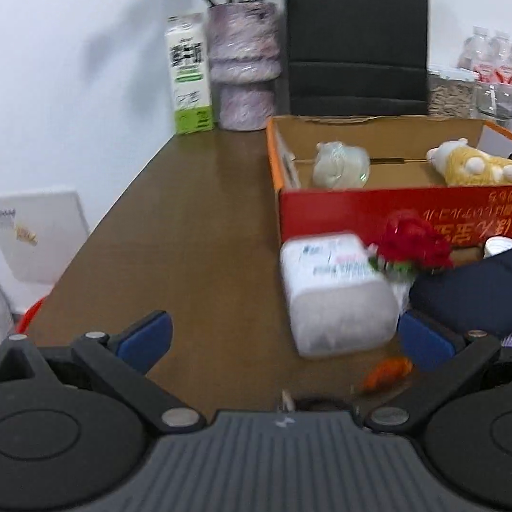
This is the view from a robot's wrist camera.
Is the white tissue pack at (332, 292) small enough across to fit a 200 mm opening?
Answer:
yes
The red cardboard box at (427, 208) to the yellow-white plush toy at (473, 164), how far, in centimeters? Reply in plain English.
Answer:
The real-world distance between the red cardboard box at (427, 208) and the yellow-white plush toy at (473, 164) is approximately 13.9 cm.
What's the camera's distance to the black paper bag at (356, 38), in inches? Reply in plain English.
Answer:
The black paper bag at (356, 38) has a depth from the camera of 21.7 in.
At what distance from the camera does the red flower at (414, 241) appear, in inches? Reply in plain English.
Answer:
The distance between the lens and the red flower at (414, 241) is 8.5 in.
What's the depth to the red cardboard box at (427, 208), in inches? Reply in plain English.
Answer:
The range from the camera to the red cardboard box at (427, 208) is 10.7 in.
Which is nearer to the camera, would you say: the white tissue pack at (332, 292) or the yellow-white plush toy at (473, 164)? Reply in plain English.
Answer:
For the white tissue pack at (332, 292) versus the yellow-white plush toy at (473, 164), closer to the camera is the white tissue pack.
